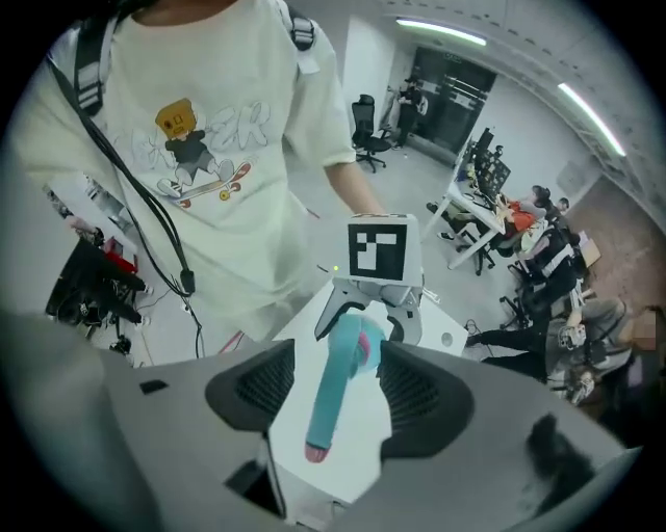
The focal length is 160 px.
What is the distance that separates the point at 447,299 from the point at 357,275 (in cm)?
172.0

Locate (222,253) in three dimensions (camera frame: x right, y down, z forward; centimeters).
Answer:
(-19.3, -2.3, 22.7)

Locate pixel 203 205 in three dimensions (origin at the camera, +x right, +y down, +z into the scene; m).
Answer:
(-0.189, -0.087, 0.173)

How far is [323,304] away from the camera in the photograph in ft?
1.761

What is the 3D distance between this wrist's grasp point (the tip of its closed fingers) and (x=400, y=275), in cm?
7.2

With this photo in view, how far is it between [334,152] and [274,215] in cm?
16.3

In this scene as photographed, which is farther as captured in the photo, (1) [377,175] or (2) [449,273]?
(1) [377,175]

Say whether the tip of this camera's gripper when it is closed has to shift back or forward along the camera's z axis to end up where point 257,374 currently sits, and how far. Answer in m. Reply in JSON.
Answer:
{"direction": "back", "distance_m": 0.050}

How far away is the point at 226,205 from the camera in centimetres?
19.3

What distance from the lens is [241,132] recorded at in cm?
14.4

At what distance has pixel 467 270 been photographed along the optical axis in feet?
5.222

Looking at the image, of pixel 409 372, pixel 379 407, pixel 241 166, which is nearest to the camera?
pixel 409 372

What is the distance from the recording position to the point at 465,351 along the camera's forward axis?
1.158m

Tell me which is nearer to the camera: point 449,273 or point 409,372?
point 409,372

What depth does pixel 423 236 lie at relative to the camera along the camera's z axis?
1.573 m

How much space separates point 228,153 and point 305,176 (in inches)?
91.43

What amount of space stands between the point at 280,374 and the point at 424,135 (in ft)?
16.854

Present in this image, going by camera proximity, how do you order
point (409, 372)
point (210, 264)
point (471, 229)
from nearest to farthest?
1. point (409, 372)
2. point (210, 264)
3. point (471, 229)

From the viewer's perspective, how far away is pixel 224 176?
169 millimetres

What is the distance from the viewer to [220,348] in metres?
0.994

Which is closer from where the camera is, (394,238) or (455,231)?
(394,238)

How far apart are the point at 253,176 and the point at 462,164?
192.5cm

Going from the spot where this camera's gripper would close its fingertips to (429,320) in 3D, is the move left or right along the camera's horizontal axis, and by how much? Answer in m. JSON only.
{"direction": "right", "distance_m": 0.362}

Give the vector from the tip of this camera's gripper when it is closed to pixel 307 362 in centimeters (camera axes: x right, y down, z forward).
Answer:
(-8.8, 25.0, 34.1)

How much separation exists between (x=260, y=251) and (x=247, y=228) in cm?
5.7

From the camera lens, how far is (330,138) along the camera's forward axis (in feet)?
0.766

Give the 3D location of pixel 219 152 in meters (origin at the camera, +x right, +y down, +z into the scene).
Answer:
(-0.151, -0.147, 0.145)
